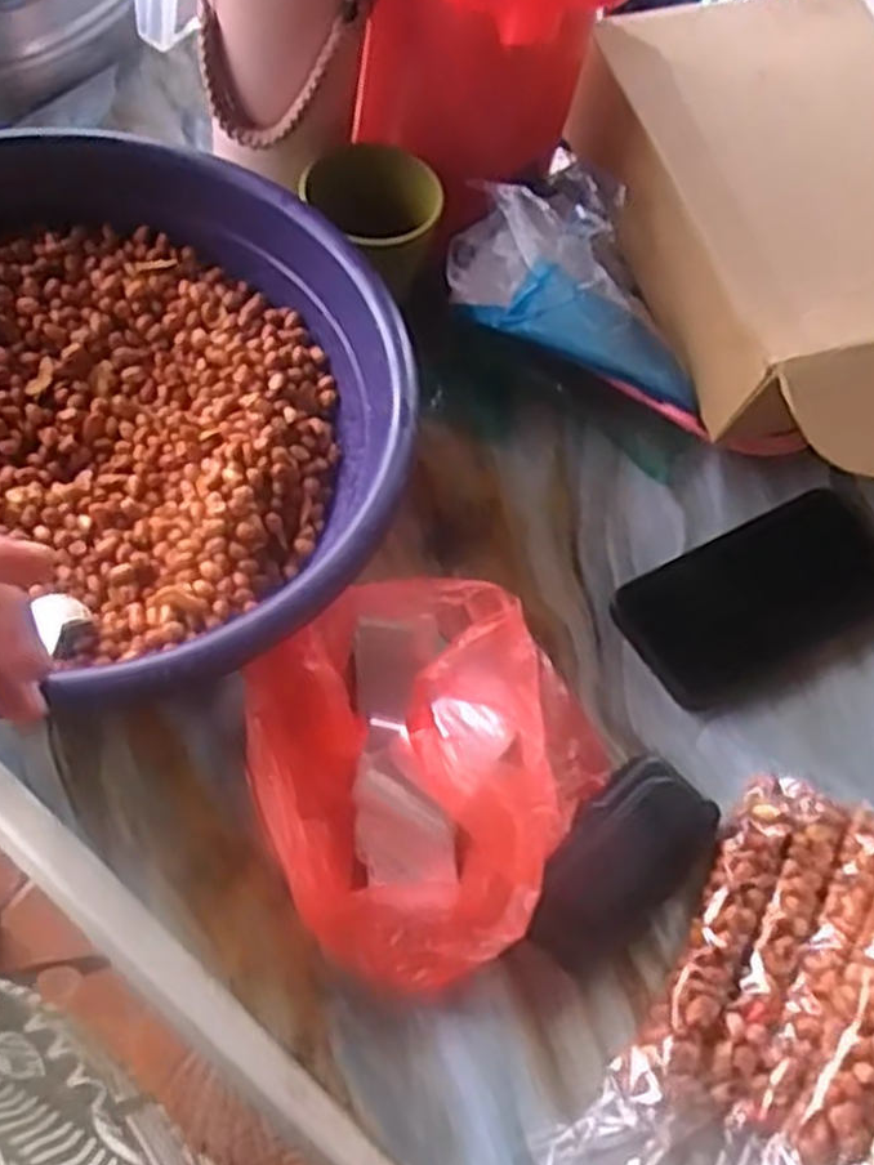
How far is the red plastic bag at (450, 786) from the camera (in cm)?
45.6
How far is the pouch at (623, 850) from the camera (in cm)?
46.6
